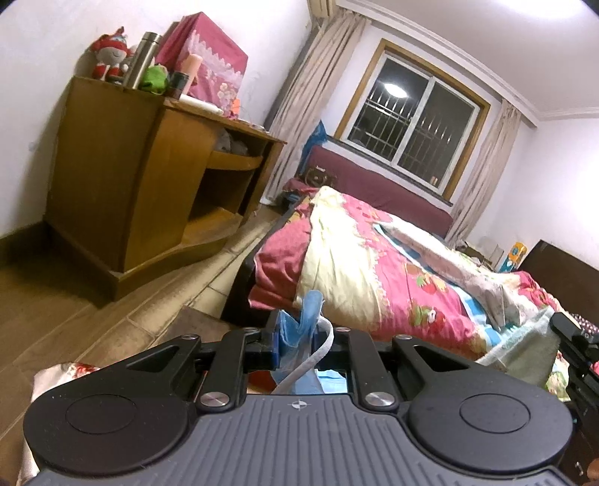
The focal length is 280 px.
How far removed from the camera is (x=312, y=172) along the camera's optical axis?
2.589m

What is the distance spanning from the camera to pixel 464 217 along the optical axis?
2.713 meters

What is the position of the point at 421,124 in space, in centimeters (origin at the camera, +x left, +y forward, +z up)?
(-139.3, 274.3, 145.6)

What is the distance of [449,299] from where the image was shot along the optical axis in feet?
2.077

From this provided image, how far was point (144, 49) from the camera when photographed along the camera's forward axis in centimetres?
54.9

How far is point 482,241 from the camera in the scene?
109.52 inches

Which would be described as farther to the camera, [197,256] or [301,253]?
[197,256]

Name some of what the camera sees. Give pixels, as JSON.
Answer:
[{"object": "blue cloth", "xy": [305, 318]}]

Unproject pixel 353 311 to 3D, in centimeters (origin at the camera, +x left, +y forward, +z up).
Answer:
(-10.8, 54.4, -11.9)

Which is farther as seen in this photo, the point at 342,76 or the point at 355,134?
the point at 355,134

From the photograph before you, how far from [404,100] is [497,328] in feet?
9.499

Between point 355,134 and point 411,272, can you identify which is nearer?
point 411,272

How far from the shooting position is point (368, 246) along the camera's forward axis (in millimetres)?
777

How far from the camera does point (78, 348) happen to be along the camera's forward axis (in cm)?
52.9

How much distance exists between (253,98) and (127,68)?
1.741 meters

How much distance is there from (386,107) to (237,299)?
118.25 inches

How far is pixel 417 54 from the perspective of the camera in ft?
7.719

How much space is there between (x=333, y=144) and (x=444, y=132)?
1338 millimetres
